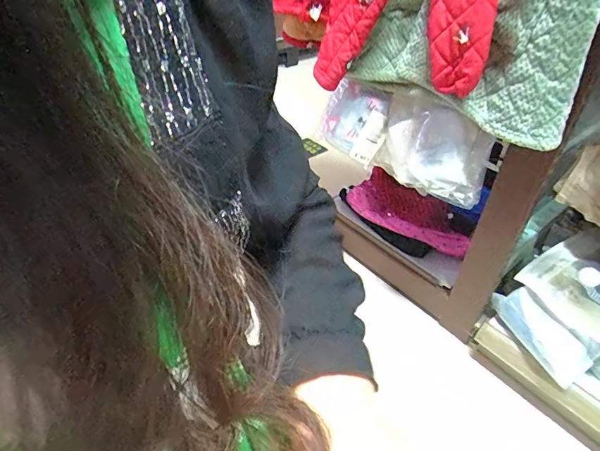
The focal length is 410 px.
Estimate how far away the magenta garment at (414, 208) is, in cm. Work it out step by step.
Edge pixels: (348, 188), (467, 251)
Physical size ≈ 37.7 cm
Size in pixels = sqrt((467 - 348)^2 + (251 - 188)^2) = 135 px
Depth = focal length * physical size / size in pixels = 410 * 37.7 / 135 = 114.5 cm
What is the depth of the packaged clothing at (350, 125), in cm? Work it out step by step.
Edge pixels: (375, 88), (352, 159)
Physical size ≈ 16.4 cm
Size in pixels = sqrt((375 - 352)^2 + (159 - 88)^2) = 75 px
Depth = focal length * physical size / size in pixels = 410 * 16.4 / 75 = 89.7 cm
